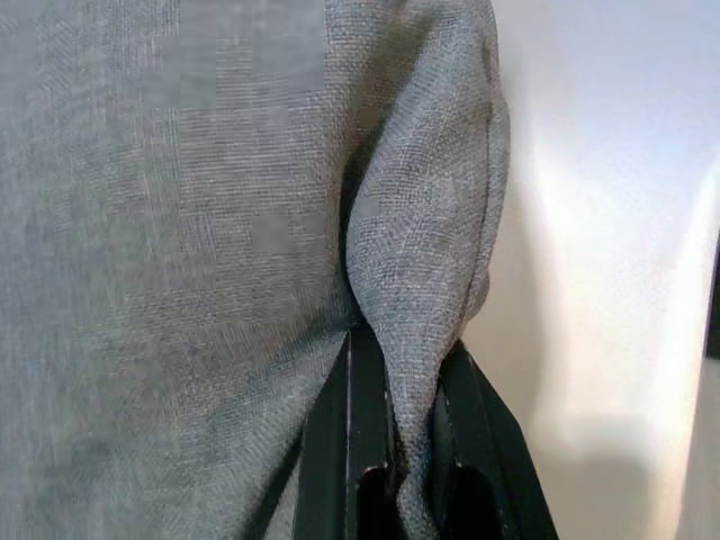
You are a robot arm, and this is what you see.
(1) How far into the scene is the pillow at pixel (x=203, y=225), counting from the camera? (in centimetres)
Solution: About 9.0 centimetres
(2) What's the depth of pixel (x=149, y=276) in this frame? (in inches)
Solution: About 3.6 inches
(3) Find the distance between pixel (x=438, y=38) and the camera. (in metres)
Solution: About 0.095 metres
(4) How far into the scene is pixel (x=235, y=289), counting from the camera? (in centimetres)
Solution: About 9.3 centimetres
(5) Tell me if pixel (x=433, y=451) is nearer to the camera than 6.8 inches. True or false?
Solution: True
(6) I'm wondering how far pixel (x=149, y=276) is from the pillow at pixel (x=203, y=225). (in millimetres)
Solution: About 15 millimetres
